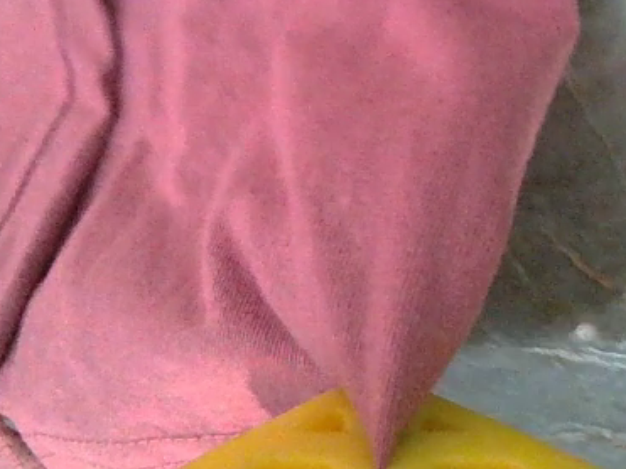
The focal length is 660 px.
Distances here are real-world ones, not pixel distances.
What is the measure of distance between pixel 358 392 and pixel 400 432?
10mm

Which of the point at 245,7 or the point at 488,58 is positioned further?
the point at 245,7

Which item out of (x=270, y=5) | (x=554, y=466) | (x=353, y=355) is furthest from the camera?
(x=270, y=5)

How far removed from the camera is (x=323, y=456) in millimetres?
74

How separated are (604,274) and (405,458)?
59mm

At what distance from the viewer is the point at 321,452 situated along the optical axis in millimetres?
74

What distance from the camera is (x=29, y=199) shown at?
0.212 meters

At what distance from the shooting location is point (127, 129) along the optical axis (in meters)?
0.189

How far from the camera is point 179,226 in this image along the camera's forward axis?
0.169m

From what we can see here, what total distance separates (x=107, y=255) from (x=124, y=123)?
37 millimetres

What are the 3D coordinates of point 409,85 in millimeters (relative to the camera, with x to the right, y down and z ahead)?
(18, -27, 117)

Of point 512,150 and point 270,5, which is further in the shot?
point 270,5

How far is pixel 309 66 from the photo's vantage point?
13.5cm

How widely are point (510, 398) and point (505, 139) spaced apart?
5.4cm

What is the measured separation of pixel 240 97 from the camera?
0.507 feet

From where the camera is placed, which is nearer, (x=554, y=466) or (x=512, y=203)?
(x=554, y=466)

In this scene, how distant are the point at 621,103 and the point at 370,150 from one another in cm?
4.5

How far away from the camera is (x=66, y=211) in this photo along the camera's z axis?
0.682 feet

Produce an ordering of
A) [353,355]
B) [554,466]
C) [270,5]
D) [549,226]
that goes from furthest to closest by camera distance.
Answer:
[270,5]
[549,226]
[353,355]
[554,466]

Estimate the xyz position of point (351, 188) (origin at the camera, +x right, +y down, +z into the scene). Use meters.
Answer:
(0.007, -0.009, 0.122)

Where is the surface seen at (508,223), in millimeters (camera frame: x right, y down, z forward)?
(33, -2, 109)

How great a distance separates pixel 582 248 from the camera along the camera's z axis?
0.372ft
